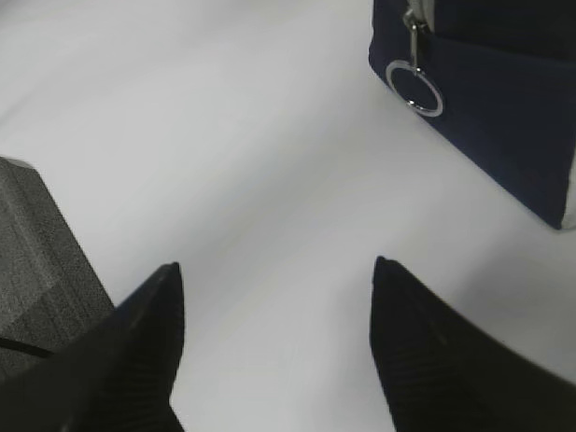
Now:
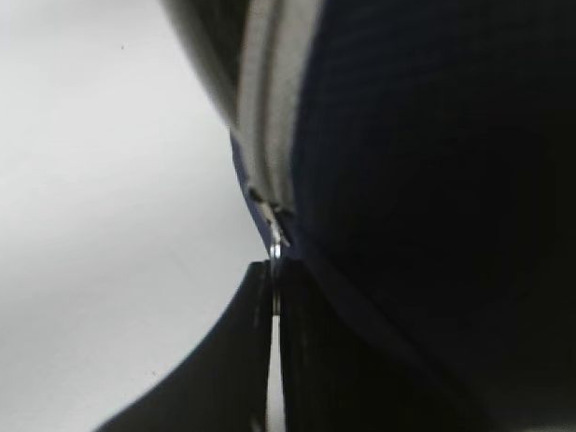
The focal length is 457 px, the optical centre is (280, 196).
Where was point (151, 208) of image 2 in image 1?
[312, 123]
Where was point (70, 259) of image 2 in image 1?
[270, 170]
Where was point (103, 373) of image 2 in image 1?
[318, 229]
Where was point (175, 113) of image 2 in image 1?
[305, 59]
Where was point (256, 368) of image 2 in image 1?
on the gripper
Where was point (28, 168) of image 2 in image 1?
[221, 126]
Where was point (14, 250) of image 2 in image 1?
[232, 176]
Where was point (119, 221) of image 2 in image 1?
[293, 138]
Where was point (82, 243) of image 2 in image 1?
[274, 158]
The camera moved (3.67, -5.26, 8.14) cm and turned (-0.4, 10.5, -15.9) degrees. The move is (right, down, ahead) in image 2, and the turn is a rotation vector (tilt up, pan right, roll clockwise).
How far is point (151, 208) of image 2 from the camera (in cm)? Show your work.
In image 1: (312, 123)
Lens distortion: small
Without the rotation = (312, 123) rotated by (0.4, -10.5, 15.9) degrees = (248, 120)
Parallax in x = 248 - 151 = 97 px
Pixels from centre = 248 - 280 = -32 px
Depth = (focal length * move right - pixels from centre * move ahead) / parallax = (457 * 3.67 - (-32) * 8.14) / 97 = (1677.19 - (-260.48)) / 97 = 1937.67 / 97 = 20.0 cm
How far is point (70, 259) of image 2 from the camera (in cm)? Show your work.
In image 1: (270, 170)
Lens distortion: small
Without the rotation = (270, 170) rotated by (0.4, -10.5, 15.9) degrees = (194, 153)
Parallax in x = 194 - 70 = 124 px
Pixels from centre = 194 - 280 = -86 px
Depth = (focal length * move right - pixels from centre * move ahead) / parallax = (457 * 3.67 - (-86) * 8.14) / 124 = (1677.19 - (-700.04)) / 124 = 2377.23 / 124 = 19.2 cm
